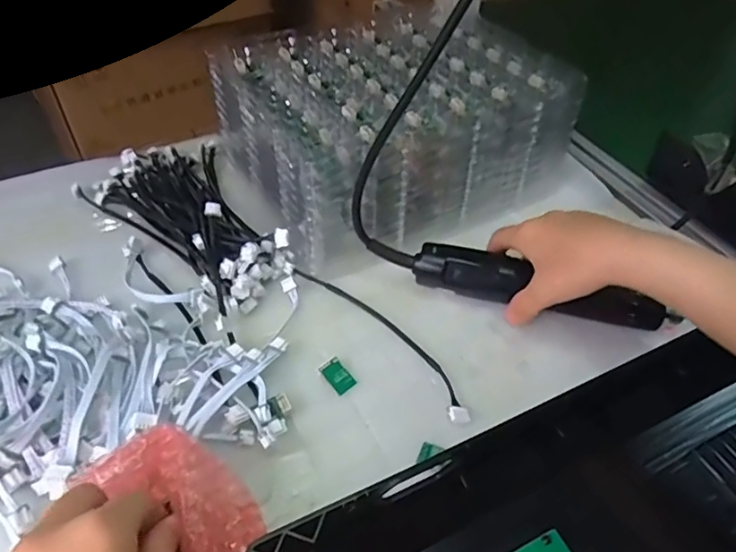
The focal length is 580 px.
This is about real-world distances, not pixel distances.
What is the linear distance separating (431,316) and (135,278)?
24.1 cm

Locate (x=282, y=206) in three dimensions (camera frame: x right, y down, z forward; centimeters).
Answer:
(-7.1, -5.8, 48.3)

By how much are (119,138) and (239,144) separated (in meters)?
1.047

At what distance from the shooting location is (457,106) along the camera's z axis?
0.476 metres

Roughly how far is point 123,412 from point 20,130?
6.266 ft

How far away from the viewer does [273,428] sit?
38.3cm

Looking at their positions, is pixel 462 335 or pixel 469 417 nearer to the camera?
pixel 469 417

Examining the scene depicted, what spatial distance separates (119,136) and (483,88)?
3.855 ft

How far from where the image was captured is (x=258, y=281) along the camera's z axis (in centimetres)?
46.2

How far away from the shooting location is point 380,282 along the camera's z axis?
1.594ft

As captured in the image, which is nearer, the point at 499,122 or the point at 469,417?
the point at 469,417

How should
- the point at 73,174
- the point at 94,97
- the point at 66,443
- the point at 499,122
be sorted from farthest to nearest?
1. the point at 94,97
2. the point at 73,174
3. the point at 499,122
4. the point at 66,443

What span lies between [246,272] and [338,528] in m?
0.209

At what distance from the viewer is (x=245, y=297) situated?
0.447 m

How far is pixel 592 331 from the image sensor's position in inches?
18.00

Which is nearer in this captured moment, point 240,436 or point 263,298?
point 240,436

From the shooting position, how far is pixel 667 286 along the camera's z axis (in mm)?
353

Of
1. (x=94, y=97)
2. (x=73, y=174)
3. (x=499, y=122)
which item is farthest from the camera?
(x=94, y=97)

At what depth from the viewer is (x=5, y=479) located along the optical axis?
34.7cm

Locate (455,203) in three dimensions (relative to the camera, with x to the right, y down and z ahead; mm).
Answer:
(79, -66, 521)

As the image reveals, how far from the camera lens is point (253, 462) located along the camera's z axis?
1.222 ft

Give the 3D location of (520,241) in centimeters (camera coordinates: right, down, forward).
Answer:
(11.5, -2.6, 43.3)

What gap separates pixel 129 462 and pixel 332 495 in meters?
0.122
